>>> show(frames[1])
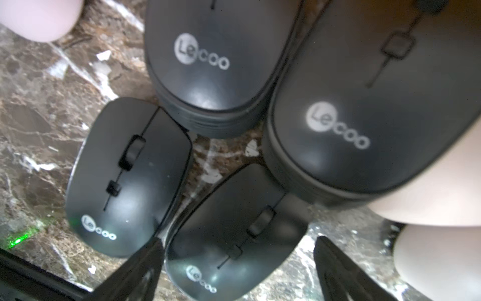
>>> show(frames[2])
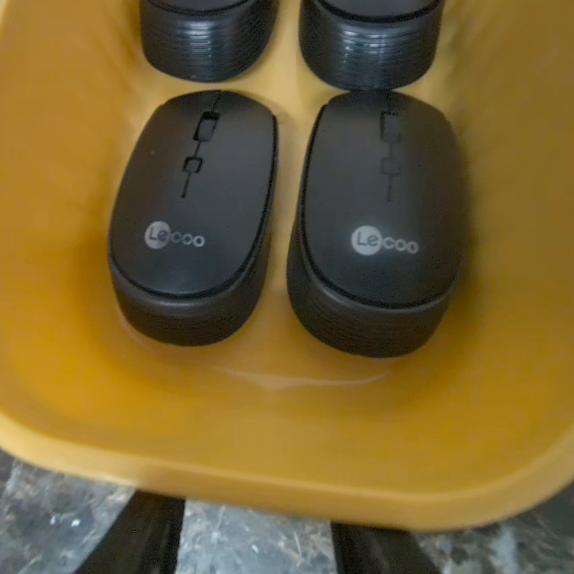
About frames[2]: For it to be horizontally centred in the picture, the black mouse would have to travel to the left.
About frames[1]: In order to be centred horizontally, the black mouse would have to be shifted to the right.
